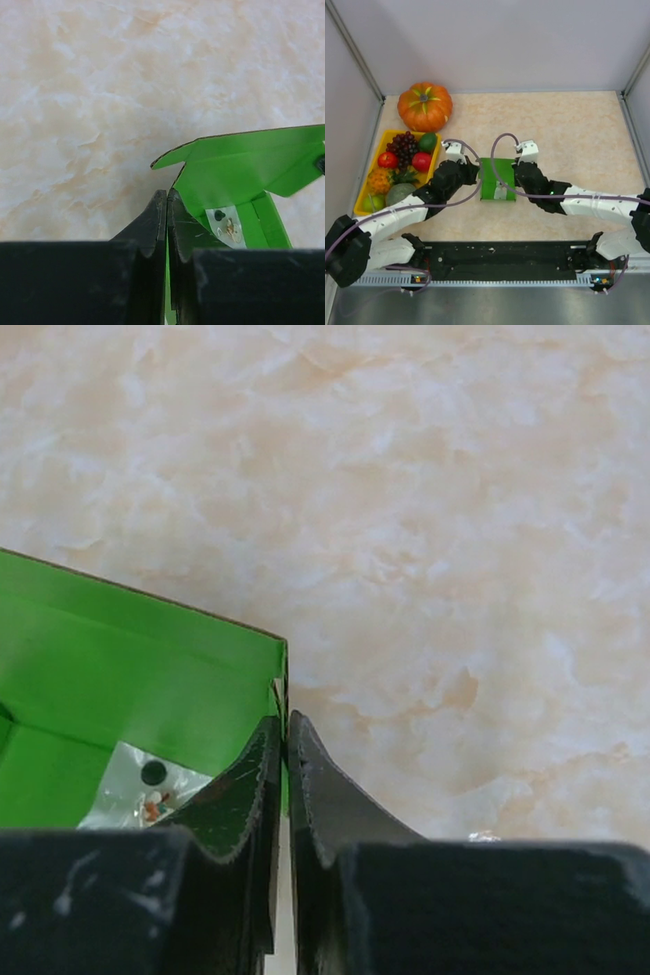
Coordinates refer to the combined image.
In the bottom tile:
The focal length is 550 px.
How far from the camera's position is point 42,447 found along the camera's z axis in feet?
1.008

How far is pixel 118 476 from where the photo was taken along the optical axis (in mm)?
302

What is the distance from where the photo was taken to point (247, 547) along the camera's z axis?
29.0 centimetres

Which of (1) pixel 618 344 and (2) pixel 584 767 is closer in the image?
(2) pixel 584 767

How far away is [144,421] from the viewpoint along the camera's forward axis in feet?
1.024

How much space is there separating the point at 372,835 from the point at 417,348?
329 mm

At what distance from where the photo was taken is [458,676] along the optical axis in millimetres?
271

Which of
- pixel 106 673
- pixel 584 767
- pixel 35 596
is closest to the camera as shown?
pixel 35 596

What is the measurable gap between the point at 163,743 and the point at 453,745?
13.5 cm

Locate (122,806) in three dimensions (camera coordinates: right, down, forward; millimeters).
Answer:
(-83, 64, 218)

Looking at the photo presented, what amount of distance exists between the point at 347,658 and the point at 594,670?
12.2cm

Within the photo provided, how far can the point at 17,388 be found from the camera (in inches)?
12.55

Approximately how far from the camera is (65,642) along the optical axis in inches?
6.64

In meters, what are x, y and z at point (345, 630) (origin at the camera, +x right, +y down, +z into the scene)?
(0.010, -0.010, 0.278)

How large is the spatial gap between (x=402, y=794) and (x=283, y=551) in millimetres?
138

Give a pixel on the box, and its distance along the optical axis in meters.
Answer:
(149, 781), 0.220 meters

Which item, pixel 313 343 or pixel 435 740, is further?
pixel 313 343

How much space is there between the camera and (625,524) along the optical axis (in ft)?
0.965
